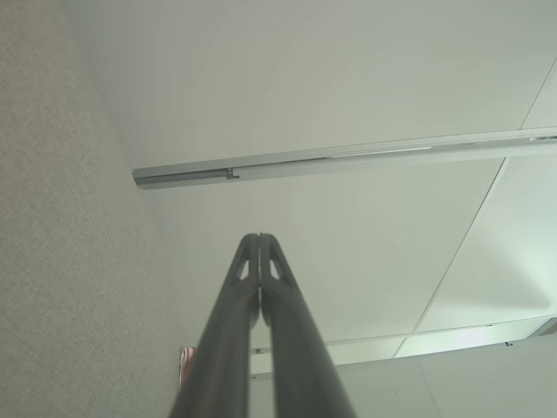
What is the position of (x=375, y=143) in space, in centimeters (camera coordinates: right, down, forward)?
(24.3, -16.6, 74.3)

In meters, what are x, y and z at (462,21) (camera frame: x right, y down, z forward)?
(0.361, -0.369, 0.581)

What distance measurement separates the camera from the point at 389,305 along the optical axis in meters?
1.218

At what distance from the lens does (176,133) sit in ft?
2.158

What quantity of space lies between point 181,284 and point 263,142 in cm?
60.7

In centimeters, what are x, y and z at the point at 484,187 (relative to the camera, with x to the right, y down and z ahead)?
(60.9, -6.4, 87.5)

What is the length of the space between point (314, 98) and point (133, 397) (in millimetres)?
627

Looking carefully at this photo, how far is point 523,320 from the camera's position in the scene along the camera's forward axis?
1.430 meters

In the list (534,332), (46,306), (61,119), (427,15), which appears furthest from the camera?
(534,332)

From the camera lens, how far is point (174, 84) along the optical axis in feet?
1.933

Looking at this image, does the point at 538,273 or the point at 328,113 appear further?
the point at 538,273

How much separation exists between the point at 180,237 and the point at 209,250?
0.341 ft

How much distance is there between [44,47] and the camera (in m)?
0.232

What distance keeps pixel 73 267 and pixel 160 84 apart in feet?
1.566

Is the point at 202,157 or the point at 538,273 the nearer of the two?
the point at 202,157

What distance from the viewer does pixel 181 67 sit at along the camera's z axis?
0.571 metres

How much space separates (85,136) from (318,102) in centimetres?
50.4

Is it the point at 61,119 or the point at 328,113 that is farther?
the point at 328,113

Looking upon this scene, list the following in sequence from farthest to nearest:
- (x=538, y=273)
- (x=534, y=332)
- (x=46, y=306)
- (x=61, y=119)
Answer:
(x=534, y=332) → (x=538, y=273) → (x=61, y=119) → (x=46, y=306)

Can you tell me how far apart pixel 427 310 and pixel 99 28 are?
1.463 metres

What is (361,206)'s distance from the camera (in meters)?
0.872

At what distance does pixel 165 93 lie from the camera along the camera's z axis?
1.957ft

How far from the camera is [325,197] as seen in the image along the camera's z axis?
2.743 feet
